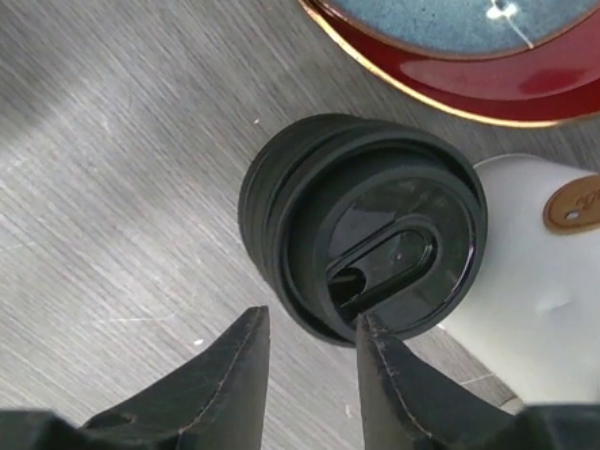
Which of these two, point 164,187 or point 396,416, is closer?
point 396,416

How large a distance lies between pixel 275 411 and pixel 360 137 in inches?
6.43

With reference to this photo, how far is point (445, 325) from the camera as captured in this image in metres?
0.26

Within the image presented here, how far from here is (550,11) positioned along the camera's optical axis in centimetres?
22.6

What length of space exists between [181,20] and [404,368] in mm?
175

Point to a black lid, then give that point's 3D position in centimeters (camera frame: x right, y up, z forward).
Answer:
[361, 225], at (2.1, 0.0, 18.1)

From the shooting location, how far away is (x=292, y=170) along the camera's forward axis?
0.19 metres

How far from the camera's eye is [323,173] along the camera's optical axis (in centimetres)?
18.3

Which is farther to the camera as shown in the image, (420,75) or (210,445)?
(420,75)

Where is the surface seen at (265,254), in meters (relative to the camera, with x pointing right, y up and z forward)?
(-0.013, -0.011, 0.198)

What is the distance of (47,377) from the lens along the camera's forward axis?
0.24 m

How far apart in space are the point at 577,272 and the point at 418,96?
0.309 feet

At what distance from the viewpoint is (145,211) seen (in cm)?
23.3

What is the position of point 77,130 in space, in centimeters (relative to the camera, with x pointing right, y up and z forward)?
(-8.9, 3.8, 21.7)

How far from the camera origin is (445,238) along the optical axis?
0.627 feet

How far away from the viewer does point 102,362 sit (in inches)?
9.67

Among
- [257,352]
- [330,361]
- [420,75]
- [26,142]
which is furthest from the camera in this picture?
[330,361]

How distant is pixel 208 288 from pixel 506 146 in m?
0.17
